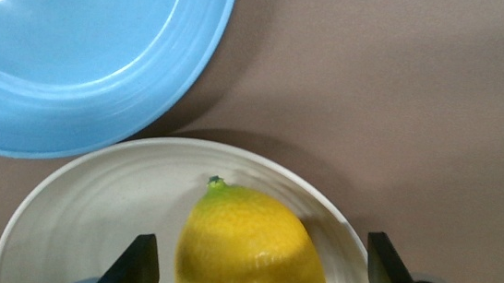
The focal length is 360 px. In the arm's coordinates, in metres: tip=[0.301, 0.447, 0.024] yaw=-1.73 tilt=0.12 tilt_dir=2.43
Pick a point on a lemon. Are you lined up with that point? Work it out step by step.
Lemon: pixel (247, 254)
Spot straight below the gripper: (264, 238)
Gap right in the picture ≈ -0.003 m
Gap up in the picture ≈ 0.007 m, after correcting for the viewing angle (in raw pixels, the point is below the landing spot)
Picture right, in the arm's axes = (cos(yaw), sin(yaw)) = (cos(-1.73), sin(-1.73)) = (-0.159, -0.987)
Picture up, in the arm's axes = (-sin(yaw), cos(yaw)) = (0.987, -0.159)
Move = gap right × picture right + gap up × picture up = -0.003 × (-0.159, -0.987) + 0.007 × (0.987, -0.159) = (0.007, 0.002) m
Goal = tip + move = (0.301, 0.447) + (0.007, 0.002) = (0.308, 0.449) m
Distance to move = √(0.007² + 0.002²) = 0.007 m
Lined up (within 0.02 m)? 0.007 < 0.02, so yes
